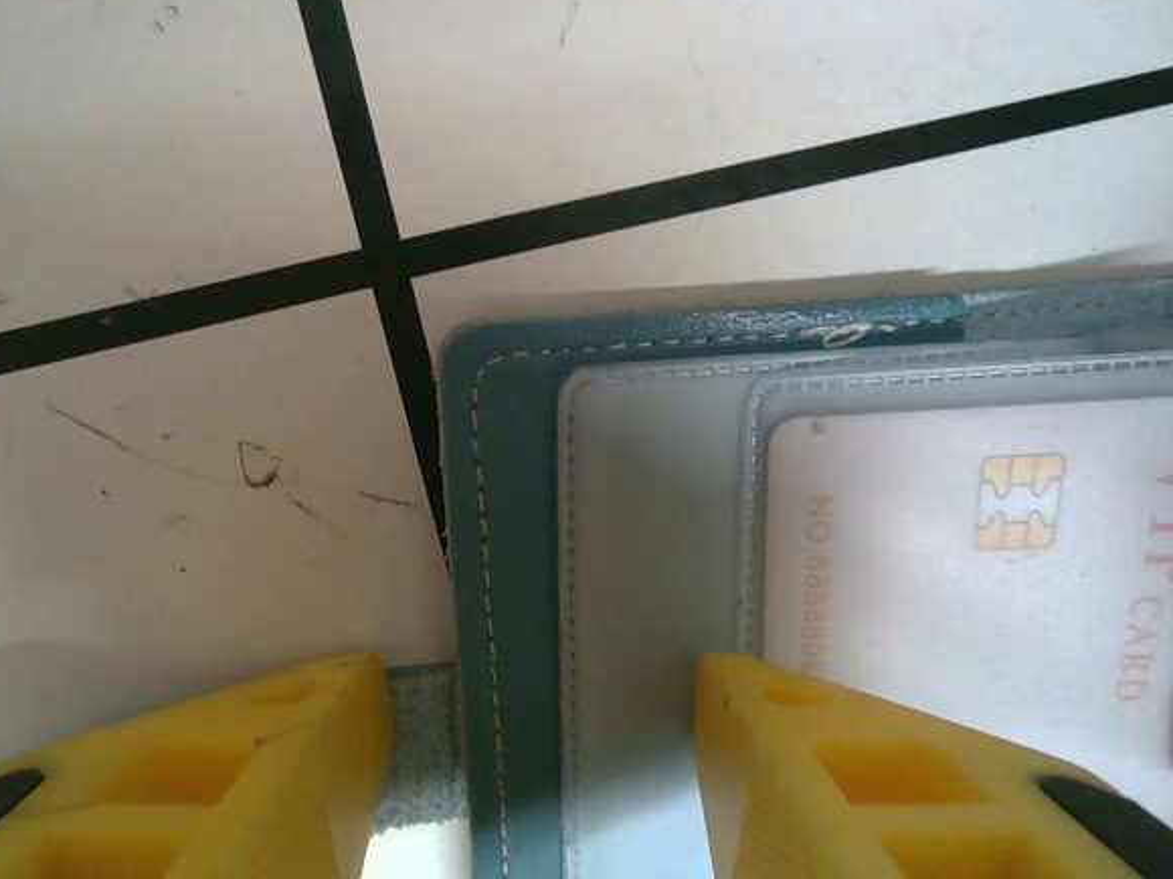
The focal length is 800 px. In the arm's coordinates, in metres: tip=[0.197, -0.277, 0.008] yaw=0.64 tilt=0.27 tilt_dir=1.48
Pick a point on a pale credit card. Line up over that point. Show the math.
Pale credit card: pixel (981, 556)
Going straight down, the gripper lands at: (534, 689)
Offset right in the picture ≈ 0.050 m
Offset up in the picture ≈ 0.017 m
Picture right, in the arm's axes = (cos(yaw), sin(yaw)) = (cos(0.64), sin(0.64)) = (0.802, 0.597)
Picture up, in the arm's axes = (-sin(yaw), cos(yaw)) = (-0.597, 0.802)
Move = offset right × picture right + offset up × picture up = 0.050 × (0.802, 0.597) + 0.017 × (-0.597, 0.802) = (0.030, 0.043) m
New position = tip + move = (0.197, -0.277) + (0.030, 0.043) = (0.227, -0.234) m
Length of the move = √(0.030² + 0.043²) = 0.052 m
Already lined up (within 0.02 m)? 0.052 ≥ 0.02, so no
